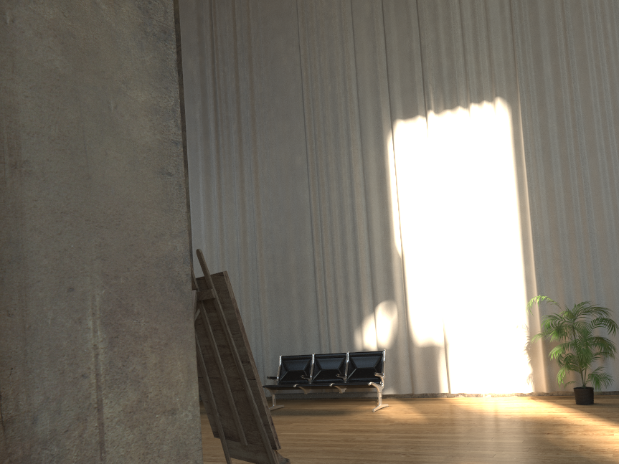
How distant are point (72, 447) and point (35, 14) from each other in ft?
5.05

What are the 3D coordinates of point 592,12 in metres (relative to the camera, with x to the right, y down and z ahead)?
(3.93, -3.02, 9.12)

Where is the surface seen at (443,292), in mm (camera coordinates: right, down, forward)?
(2053, 932, 9574)

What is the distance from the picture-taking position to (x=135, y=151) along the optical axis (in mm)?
2707

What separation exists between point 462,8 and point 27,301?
30.3 ft

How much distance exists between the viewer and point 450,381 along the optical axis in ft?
30.7

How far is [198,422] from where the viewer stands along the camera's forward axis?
2.79 metres

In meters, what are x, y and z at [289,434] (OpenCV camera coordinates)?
(-0.24, 2.37, 7.18)

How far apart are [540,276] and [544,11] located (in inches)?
150

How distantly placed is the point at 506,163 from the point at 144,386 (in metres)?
7.92

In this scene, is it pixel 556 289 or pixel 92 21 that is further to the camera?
pixel 556 289

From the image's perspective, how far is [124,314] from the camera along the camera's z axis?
2494 mm

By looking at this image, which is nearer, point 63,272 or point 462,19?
point 63,272

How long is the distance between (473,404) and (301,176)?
4788mm

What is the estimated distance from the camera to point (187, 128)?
40.4ft

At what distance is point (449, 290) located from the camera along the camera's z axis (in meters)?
9.62

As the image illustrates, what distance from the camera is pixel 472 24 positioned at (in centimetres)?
994

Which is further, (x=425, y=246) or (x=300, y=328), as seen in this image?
(x=300, y=328)

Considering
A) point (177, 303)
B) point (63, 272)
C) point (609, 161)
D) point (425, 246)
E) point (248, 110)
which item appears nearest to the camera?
point (63, 272)

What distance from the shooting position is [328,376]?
31.1 feet

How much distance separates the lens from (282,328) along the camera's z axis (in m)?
10.9

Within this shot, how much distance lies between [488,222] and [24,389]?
27.2 ft

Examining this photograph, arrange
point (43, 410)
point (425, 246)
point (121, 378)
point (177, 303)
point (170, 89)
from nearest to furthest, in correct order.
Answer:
point (43, 410) < point (121, 378) < point (177, 303) < point (170, 89) < point (425, 246)
